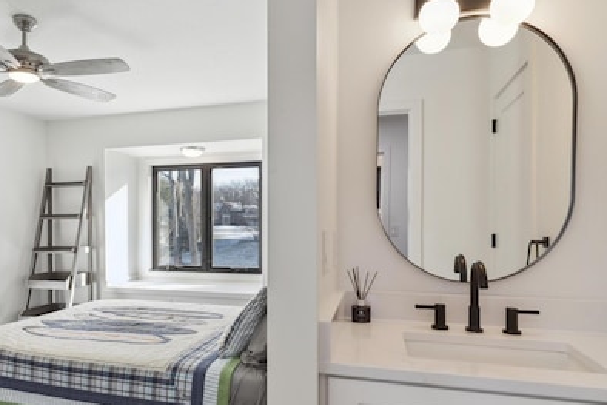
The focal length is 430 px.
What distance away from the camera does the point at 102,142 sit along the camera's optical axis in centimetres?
448

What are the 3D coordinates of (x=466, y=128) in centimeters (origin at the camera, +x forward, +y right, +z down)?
(171, 58, -27)

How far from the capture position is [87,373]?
195 cm

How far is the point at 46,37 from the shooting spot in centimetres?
259

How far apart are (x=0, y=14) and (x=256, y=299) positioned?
2.13m

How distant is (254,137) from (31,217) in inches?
105

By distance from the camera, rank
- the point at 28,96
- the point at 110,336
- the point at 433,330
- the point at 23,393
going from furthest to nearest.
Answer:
the point at 28,96 > the point at 110,336 > the point at 23,393 > the point at 433,330

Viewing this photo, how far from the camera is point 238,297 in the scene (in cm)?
422

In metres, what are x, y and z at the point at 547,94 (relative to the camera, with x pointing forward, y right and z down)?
(1.67, 0.83, -0.37)

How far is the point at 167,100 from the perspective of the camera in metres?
4.05

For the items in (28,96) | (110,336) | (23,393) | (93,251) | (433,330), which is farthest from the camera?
(93,251)

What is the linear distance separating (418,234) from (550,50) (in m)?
0.76

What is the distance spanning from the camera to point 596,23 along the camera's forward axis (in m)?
1.65

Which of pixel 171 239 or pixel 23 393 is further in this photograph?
pixel 171 239

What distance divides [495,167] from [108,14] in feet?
7.00

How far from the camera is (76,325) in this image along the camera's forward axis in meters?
2.58

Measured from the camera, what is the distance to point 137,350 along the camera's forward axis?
211 cm

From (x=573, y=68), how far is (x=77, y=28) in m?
2.50

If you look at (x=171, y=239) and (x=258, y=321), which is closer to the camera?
(x=258, y=321)

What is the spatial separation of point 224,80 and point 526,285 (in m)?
2.73

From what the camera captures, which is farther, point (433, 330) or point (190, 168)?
point (190, 168)

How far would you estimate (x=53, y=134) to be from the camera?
4613mm

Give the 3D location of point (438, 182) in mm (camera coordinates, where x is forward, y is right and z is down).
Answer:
(1719, 486, -70)
